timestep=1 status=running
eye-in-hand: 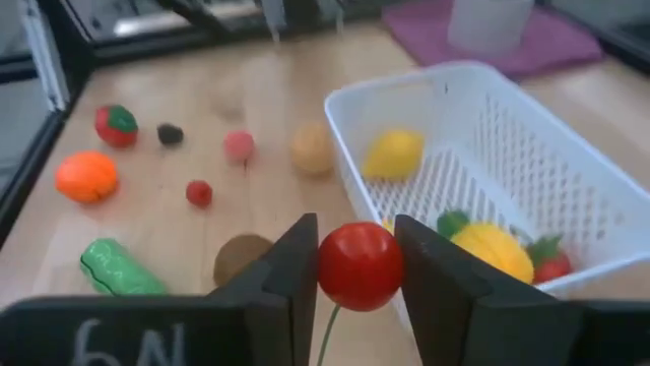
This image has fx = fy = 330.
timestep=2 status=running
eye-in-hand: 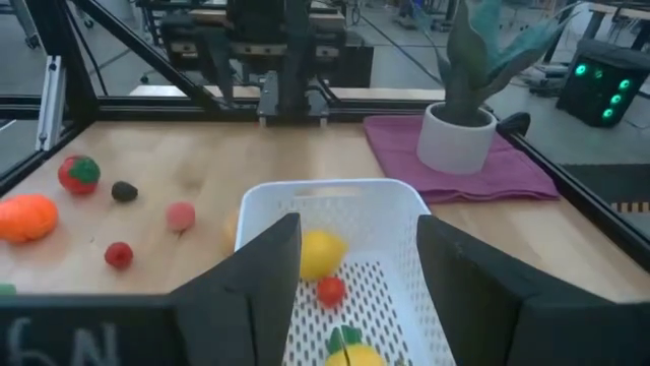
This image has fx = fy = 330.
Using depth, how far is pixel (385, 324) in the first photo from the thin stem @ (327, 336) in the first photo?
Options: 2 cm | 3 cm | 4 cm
4 cm
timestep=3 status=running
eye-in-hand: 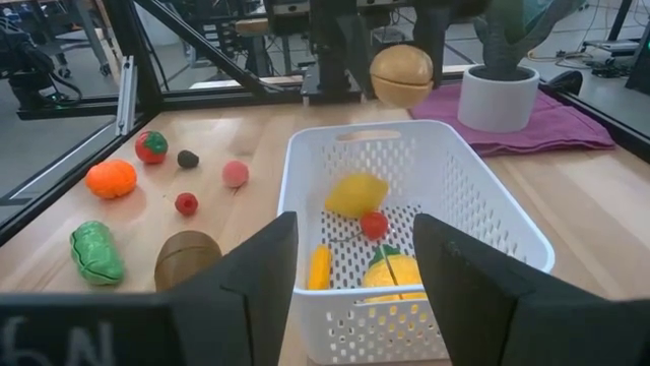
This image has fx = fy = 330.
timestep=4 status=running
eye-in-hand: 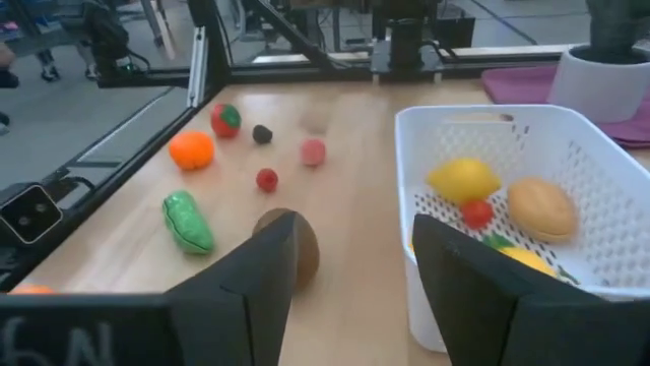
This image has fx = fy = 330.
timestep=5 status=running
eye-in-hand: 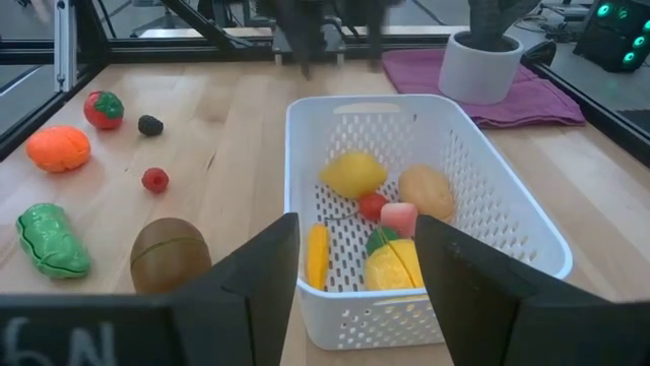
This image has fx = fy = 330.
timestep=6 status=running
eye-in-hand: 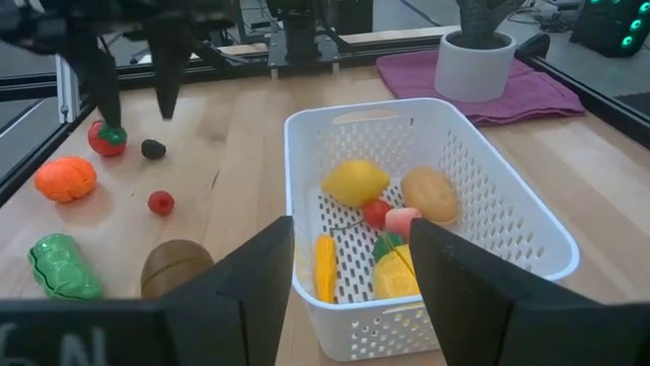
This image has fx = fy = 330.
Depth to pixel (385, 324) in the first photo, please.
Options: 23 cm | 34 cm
23 cm
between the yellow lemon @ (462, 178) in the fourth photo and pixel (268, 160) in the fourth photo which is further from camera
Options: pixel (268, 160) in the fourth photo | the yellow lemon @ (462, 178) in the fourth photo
pixel (268, 160) in the fourth photo
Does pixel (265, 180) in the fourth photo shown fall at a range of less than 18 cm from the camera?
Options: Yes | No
No
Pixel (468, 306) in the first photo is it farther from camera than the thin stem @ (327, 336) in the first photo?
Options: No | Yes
No
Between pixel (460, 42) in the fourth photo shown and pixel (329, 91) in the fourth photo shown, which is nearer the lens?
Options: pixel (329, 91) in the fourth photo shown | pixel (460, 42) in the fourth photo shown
pixel (329, 91) in the fourth photo shown
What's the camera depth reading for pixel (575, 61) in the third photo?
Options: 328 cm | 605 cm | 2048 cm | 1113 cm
328 cm
